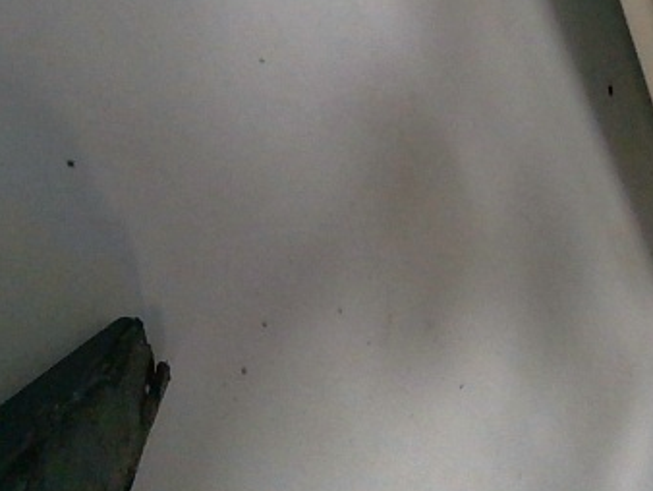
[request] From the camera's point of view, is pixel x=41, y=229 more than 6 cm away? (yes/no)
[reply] Yes
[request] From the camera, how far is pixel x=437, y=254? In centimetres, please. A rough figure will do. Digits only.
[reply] 16
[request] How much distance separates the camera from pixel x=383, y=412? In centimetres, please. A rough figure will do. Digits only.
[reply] 15
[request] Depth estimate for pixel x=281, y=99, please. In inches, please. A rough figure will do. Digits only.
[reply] 5
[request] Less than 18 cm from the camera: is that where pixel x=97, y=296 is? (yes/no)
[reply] Yes
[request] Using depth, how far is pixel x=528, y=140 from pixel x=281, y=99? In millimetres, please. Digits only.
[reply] 85
